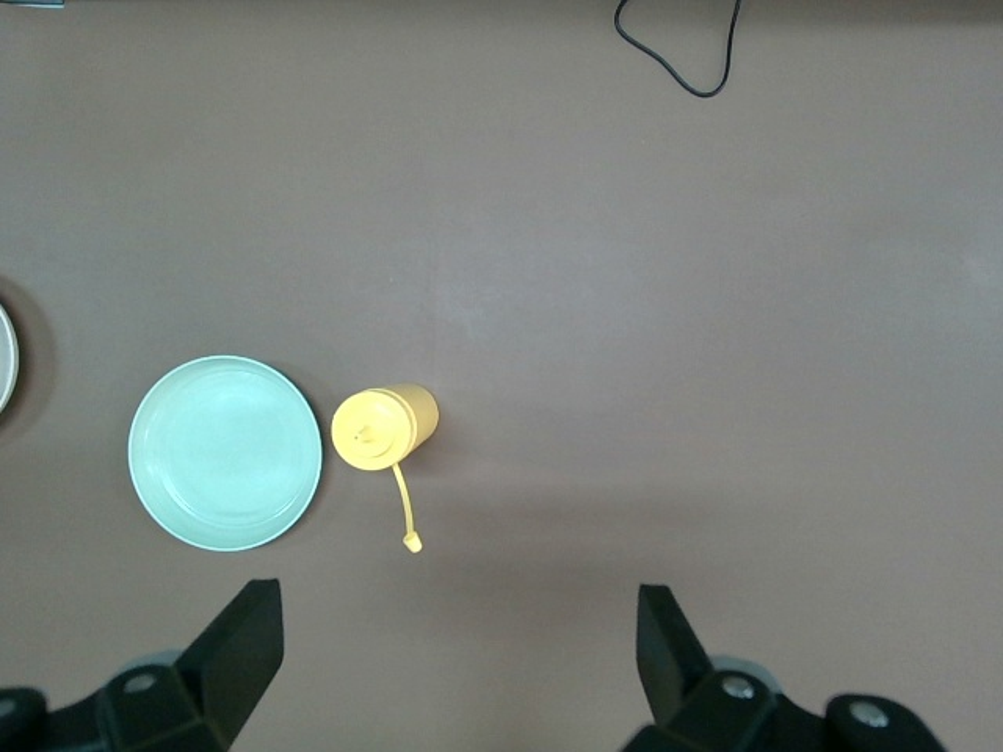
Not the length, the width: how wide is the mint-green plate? approx. 19.4 cm
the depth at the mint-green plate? approx. 62.5 cm
